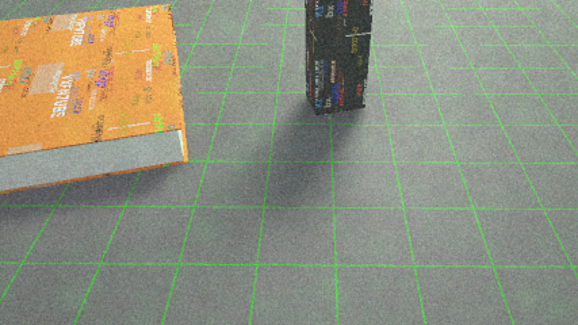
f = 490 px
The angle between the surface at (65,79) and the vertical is 90°.
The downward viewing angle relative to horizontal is 41°.
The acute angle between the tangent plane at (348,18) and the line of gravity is 0°.
